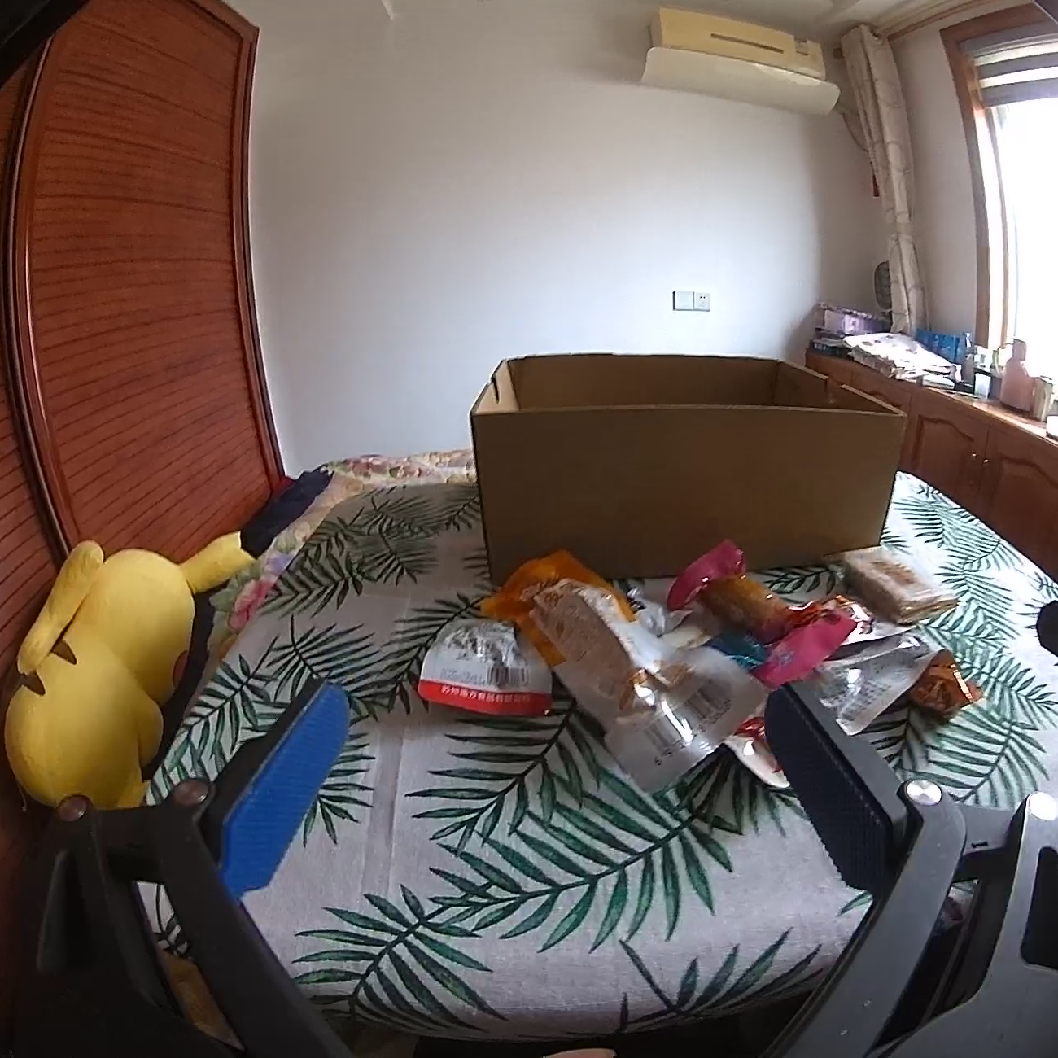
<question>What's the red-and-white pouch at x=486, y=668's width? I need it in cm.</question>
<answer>6.6 centimetres.</answer>
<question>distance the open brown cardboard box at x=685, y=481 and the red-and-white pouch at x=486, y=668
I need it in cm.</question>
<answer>16.6 centimetres.</answer>
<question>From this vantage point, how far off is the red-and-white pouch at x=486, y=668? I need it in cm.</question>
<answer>24.6 centimetres.</answer>
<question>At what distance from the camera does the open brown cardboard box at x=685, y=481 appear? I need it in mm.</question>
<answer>307 millimetres.</answer>
